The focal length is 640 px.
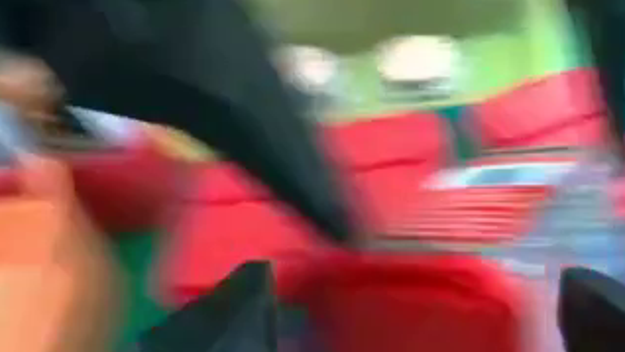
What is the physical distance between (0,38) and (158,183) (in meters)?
0.20

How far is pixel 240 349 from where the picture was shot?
82 mm

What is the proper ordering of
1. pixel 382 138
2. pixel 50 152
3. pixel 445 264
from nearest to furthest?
pixel 445 264
pixel 382 138
pixel 50 152

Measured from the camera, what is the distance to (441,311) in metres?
0.12

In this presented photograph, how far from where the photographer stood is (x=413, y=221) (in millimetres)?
144

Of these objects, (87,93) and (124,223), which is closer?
(87,93)

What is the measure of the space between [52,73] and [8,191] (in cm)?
24.1

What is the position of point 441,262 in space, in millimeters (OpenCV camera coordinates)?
(25, 17, 120)

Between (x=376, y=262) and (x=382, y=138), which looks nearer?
(x=376, y=262)

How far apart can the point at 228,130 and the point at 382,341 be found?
0.05 m

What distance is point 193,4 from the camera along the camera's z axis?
120 mm

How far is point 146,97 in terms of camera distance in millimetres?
121

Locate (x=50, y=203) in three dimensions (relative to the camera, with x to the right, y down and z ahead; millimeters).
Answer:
(-128, 14, 321)

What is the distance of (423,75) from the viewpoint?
0.28 metres

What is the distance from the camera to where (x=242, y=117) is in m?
0.12

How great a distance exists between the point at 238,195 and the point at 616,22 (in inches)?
5.84

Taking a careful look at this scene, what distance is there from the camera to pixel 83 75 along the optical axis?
0.390ft

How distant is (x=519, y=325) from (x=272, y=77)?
67 mm

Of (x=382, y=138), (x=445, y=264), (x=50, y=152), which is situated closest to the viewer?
(x=445, y=264)

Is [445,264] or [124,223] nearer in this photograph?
[445,264]

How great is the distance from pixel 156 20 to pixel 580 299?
0.281 feet

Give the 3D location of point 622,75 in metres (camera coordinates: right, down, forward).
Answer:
(0.062, -0.020, 0.122)

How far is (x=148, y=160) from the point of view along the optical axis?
0.31 meters
